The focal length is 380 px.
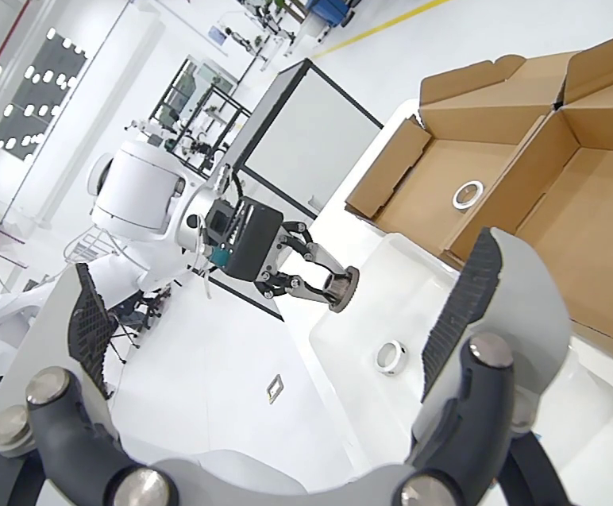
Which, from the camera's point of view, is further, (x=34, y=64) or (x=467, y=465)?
(x=34, y=64)

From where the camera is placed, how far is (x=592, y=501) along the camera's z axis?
0.293m

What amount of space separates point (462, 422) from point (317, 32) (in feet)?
20.382

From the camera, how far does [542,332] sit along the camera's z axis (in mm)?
82

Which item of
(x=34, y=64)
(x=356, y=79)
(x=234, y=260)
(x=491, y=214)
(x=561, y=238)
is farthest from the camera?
(x=34, y=64)

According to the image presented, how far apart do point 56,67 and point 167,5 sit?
5.800ft

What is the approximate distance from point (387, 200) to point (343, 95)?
567 millimetres

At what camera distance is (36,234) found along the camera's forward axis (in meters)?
5.648

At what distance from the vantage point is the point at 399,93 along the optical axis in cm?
291.5

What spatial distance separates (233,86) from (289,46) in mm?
1005

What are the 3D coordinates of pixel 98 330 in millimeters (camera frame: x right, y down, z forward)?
(-58, 22, 101)

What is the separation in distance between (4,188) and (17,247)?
2.975 feet

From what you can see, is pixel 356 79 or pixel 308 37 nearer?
pixel 356 79

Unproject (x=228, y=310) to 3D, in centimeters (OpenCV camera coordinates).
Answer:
(-73.8, 53.7, 339.9)

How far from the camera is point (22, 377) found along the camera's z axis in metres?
0.080

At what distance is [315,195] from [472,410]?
3.969 feet

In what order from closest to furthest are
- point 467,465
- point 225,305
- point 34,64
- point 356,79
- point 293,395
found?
point 467,465, point 293,395, point 225,305, point 356,79, point 34,64

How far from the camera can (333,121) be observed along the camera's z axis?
1195mm

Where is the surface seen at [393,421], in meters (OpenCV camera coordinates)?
(0.106, 0.215, 0.485)

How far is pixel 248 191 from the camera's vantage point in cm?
113.8

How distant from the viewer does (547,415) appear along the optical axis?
352 millimetres

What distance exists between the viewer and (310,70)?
1.121 meters

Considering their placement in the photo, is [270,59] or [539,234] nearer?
[539,234]
